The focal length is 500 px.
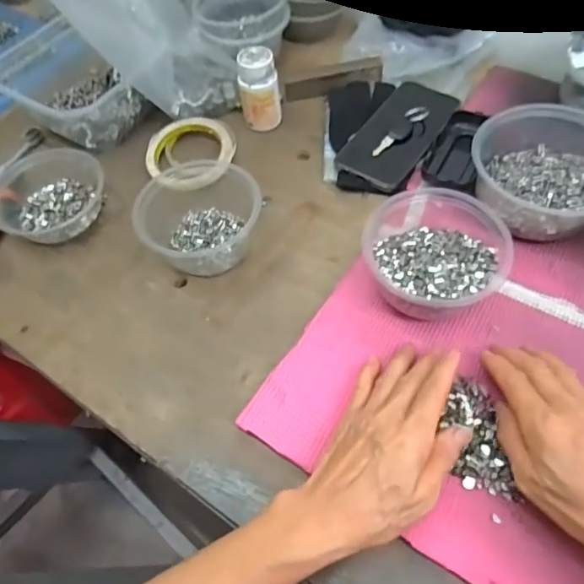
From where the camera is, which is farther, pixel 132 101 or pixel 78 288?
pixel 132 101

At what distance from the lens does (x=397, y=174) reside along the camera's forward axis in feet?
1.687

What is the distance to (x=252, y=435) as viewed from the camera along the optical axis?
1.267ft

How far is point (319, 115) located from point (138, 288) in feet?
0.977

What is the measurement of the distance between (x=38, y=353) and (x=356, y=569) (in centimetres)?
32.9

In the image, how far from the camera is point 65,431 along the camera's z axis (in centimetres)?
87.9

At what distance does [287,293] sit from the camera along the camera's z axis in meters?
0.472

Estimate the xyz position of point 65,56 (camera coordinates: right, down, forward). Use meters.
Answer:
(-0.310, -0.323, 0.678)

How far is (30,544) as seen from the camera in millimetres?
1014

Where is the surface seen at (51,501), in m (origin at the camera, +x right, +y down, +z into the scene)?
(-0.501, 0.437, 1.032)

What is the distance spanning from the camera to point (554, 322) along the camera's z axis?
419 mm

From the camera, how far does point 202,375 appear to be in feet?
1.406

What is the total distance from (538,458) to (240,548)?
0.194m

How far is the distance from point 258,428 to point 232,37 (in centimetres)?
50.3

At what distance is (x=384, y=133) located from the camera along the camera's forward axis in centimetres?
53.8

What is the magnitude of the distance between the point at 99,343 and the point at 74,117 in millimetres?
248

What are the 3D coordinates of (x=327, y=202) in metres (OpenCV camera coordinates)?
(0.038, -0.094, 0.525)

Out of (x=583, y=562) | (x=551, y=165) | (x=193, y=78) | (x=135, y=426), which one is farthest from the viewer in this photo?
(x=193, y=78)

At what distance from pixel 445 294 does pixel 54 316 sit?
35.1 centimetres

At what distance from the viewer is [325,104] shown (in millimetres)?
594

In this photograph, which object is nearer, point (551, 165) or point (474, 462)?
point (474, 462)

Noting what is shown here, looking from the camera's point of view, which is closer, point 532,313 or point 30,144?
point 532,313

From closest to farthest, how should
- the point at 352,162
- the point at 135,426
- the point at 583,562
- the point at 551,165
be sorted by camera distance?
the point at 583,562, the point at 135,426, the point at 551,165, the point at 352,162
